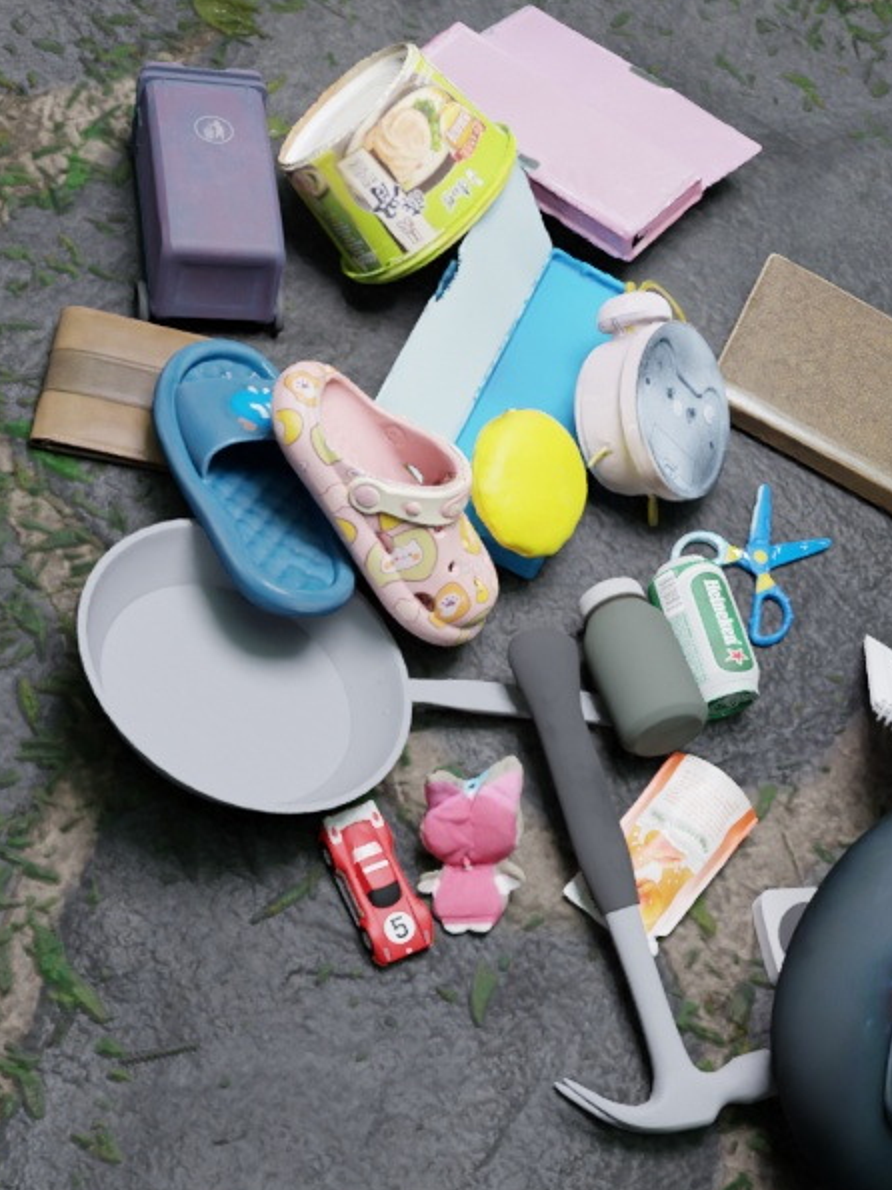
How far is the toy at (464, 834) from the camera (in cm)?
108.2
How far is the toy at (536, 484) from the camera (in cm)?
114.8
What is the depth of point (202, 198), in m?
1.15
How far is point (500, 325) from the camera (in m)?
1.19
